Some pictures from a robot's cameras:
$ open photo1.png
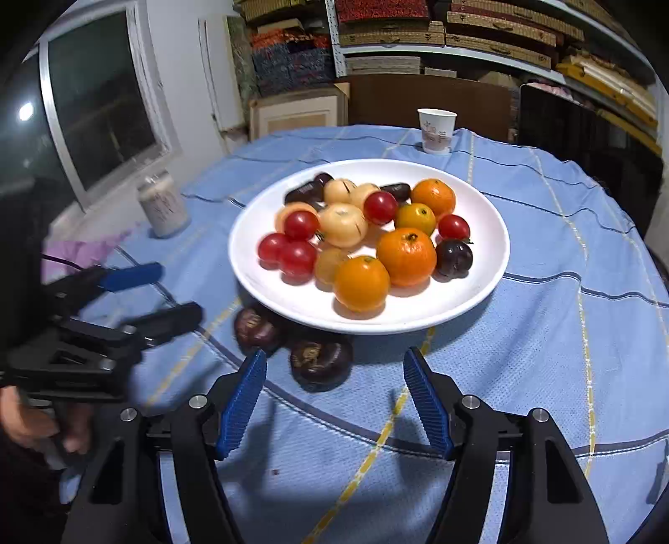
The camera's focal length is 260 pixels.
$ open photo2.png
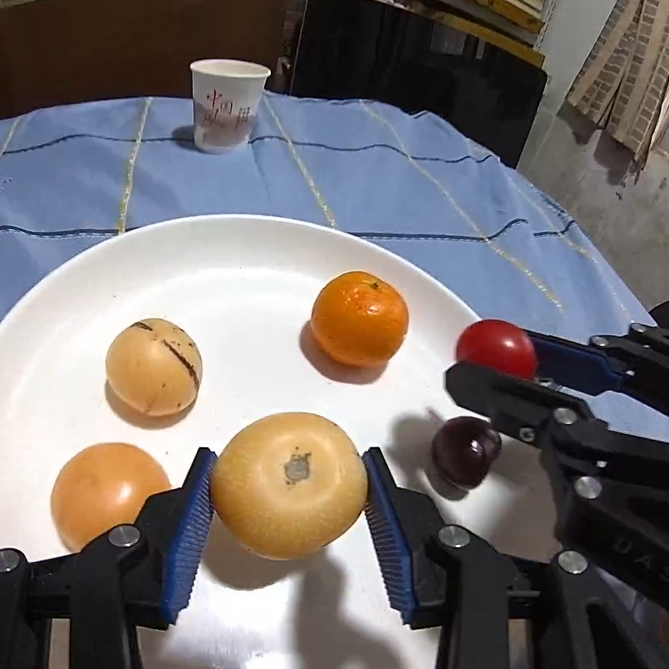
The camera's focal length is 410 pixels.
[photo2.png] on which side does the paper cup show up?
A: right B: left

B

